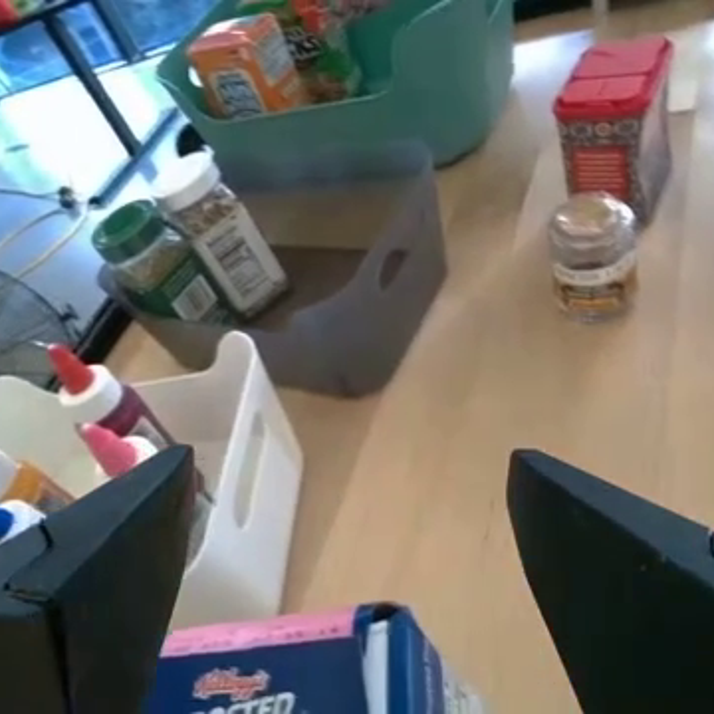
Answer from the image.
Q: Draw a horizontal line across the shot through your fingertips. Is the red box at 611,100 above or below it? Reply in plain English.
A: In the shot, the red box at 611,100 is above the fingertips.
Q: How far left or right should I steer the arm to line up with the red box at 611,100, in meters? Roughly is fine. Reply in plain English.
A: Relative to the jaws, the side-to-side position of the red box at 611,100 is 0.15 meters right.
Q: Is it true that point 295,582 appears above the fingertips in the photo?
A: No.
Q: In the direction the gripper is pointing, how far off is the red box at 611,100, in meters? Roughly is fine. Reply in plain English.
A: Looking down the gripper's axis, the fingertips are behind the red box at 611,100 by 0.25 meters.
